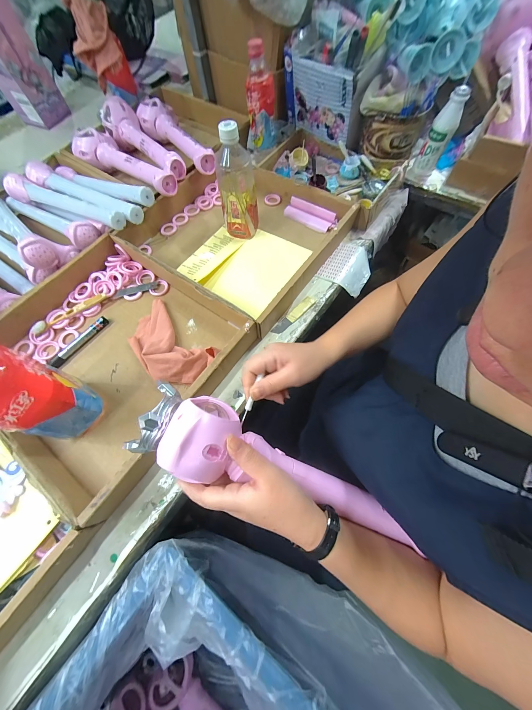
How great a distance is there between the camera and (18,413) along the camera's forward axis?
0.275 meters

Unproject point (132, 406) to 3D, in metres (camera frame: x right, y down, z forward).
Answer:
(-0.217, 0.084, 0.399)

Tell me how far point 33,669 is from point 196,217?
74.6 centimetres

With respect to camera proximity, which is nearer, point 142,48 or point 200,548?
point 200,548

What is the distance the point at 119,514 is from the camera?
1.115 ft

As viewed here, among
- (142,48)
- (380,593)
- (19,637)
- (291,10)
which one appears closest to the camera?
(380,593)

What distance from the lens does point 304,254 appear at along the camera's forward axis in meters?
0.581

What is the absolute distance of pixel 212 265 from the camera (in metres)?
0.498

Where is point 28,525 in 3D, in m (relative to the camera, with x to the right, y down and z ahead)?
(-0.292, 0.210, 0.303)

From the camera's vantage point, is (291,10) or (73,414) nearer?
(73,414)

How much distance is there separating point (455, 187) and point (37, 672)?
1064 millimetres

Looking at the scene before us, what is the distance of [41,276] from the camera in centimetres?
46.9

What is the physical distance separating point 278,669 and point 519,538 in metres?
0.296

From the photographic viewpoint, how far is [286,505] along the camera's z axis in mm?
228

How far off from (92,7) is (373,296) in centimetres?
89.6

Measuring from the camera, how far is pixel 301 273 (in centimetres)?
43.3

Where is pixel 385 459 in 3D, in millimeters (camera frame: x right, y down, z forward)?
(114, 99, 234)

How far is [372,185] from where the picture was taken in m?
0.572

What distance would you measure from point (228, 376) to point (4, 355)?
0.876 ft

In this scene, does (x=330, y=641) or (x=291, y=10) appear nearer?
(x=330, y=641)

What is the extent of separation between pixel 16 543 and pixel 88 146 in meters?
0.789

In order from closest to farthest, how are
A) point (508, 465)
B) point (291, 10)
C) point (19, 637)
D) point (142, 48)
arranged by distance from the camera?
point (508, 465) < point (19, 637) < point (291, 10) < point (142, 48)

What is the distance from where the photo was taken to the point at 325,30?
0.515 meters
